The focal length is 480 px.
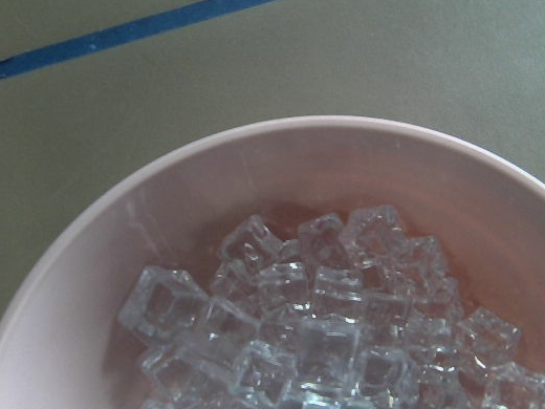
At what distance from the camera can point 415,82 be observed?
9.48 inches

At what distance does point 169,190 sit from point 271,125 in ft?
0.126

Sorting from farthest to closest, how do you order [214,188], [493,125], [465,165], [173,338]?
[493,125] → [173,338] → [214,188] → [465,165]

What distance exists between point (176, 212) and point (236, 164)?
1.15 inches

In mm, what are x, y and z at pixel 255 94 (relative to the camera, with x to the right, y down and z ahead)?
(-9, -55, 245)

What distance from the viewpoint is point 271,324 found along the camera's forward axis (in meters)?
0.189

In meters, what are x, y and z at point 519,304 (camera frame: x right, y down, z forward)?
(0.093, 0.038, 0.178)

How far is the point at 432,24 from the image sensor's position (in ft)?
0.799

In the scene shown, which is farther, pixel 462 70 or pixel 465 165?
pixel 462 70

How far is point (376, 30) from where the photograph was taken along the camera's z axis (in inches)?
9.64

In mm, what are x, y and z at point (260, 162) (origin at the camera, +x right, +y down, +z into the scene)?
(-4, -14, 155)

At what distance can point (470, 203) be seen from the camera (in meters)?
0.156

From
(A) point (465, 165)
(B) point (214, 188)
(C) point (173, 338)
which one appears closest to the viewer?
(A) point (465, 165)

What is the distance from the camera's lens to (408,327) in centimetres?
18.7

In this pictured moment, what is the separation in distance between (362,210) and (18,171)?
17.3 cm

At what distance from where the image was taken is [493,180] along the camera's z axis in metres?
0.140

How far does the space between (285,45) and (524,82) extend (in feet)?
0.397

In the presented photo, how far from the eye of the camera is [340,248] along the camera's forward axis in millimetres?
195

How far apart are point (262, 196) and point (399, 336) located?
0.076 meters

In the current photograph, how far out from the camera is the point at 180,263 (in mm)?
196

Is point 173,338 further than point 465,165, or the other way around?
point 173,338

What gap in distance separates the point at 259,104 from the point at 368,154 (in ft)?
0.343

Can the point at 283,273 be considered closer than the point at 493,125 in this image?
Yes
